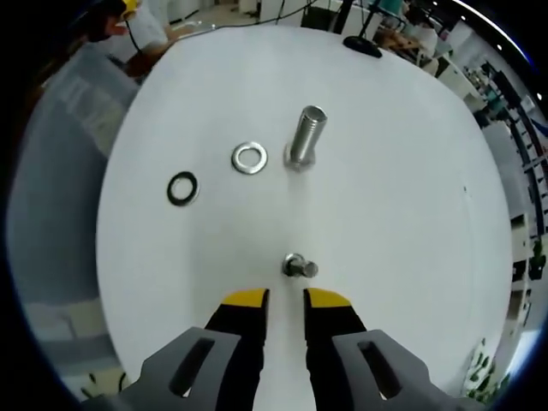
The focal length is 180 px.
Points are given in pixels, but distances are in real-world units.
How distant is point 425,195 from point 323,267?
179 millimetres

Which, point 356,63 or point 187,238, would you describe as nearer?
point 187,238

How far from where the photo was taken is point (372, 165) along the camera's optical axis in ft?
0.61

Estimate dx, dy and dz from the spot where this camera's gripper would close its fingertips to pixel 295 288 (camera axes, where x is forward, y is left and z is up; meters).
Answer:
(0.020, -0.010, -0.006)

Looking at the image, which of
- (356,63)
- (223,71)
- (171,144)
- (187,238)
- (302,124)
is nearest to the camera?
(302,124)

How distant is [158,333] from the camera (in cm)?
11.8

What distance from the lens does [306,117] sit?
4.47 inches

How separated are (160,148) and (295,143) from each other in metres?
0.15

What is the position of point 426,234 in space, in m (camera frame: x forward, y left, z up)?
(0.174, -0.187, -0.032)

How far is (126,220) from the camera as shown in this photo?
142 mm

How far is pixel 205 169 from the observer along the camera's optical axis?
0.16 metres

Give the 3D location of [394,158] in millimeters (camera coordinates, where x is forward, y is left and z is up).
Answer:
(194, -147, 65)

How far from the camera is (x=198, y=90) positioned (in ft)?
0.63

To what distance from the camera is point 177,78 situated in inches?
7.84

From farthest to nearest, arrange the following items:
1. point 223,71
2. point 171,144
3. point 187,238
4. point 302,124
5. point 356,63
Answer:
point 356,63 → point 223,71 → point 171,144 → point 187,238 → point 302,124

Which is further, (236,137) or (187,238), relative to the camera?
(236,137)

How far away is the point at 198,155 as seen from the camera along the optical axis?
0.17 metres

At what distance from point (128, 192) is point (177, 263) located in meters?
0.10

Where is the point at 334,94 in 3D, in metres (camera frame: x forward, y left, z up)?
(0.213, -0.077, 0.163)

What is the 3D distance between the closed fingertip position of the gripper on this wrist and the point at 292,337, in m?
0.06

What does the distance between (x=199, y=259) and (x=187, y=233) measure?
0.085ft

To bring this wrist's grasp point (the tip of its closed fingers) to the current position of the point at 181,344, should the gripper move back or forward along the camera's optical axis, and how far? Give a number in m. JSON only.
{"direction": "back", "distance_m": 0.078}

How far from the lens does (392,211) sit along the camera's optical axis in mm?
175

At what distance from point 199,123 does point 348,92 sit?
21.4cm

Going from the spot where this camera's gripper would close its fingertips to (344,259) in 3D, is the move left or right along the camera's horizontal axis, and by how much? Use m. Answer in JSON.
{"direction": "right", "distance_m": 0.056}

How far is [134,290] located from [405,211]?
30.9 cm

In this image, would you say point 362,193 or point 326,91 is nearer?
point 362,193
